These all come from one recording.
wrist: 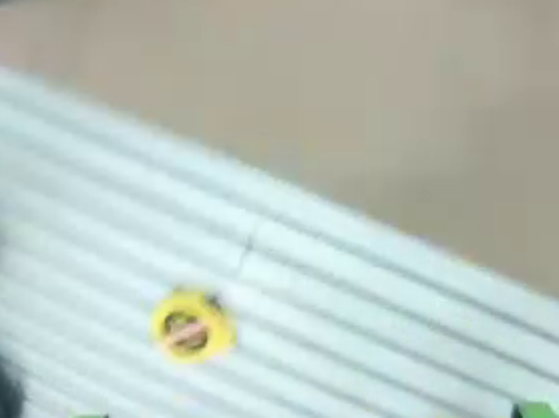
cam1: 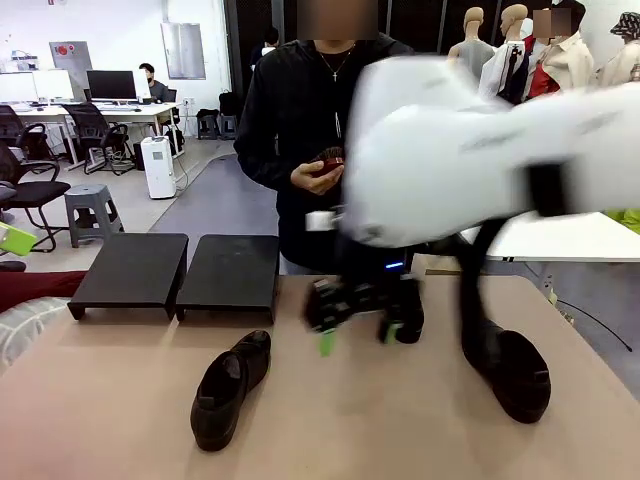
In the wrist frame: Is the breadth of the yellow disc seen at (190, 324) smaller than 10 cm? yes
